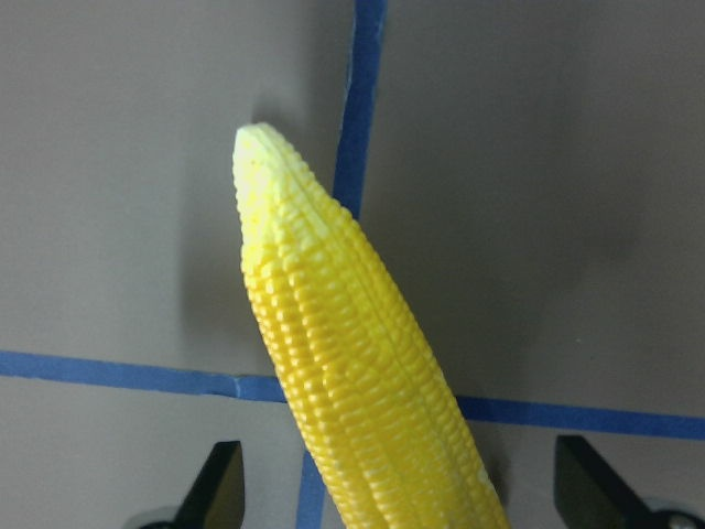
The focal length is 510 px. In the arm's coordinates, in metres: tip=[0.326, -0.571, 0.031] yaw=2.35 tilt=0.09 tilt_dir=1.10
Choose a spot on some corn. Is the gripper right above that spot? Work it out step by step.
Corn: pixel (354, 352)
Spot straight below the gripper: (395, 449)
Offset right in the picture ≈ -0.013 m
Offset up in the picture ≈ 0.035 m
Picture right, in the arm's axes = (cos(yaw), sin(yaw)) = (cos(2.35), sin(2.35)) = (-0.703, 0.711)
Picture up, in the arm's axes = (-sin(yaw), cos(yaw)) = (-0.711, -0.703)
Move = offset right × picture right + offset up × picture up = -0.013 × (-0.703, 0.711) + 0.035 × (-0.711, -0.703) = (-0.016, -0.034) m
Goal = tip + move = (0.326, -0.571) + (-0.016, -0.034) = (0.310, -0.605) m
Length of the move = √((-0.016)² + (-0.034)²) = 0.038 m
Lined up (within 0.02 m)? 0.038 ≥ 0.02, so no
